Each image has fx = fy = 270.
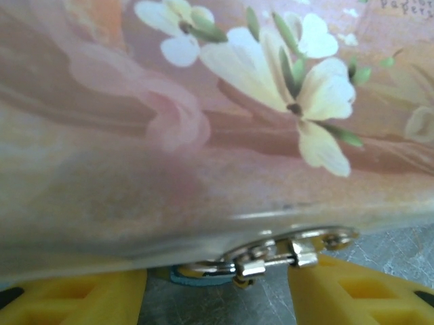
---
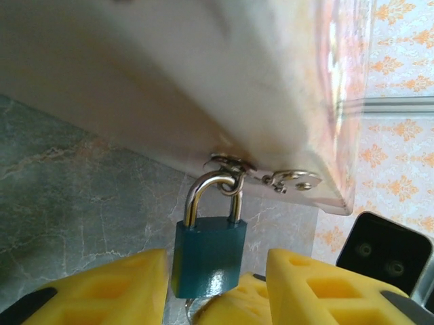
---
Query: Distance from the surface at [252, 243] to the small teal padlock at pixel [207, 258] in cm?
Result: 18.7 cm
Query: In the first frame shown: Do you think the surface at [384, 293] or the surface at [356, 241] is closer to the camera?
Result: the surface at [384, 293]
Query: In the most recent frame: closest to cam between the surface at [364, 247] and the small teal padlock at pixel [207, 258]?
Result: the small teal padlock at pixel [207, 258]
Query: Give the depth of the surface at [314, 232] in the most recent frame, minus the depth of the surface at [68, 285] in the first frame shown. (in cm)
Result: 48.2 cm
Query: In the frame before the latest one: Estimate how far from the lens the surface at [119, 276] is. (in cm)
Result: 7.2 cm
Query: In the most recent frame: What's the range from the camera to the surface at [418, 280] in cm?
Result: 12.5 cm
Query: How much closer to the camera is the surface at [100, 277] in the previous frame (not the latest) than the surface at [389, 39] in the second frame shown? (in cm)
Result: 40.9 cm
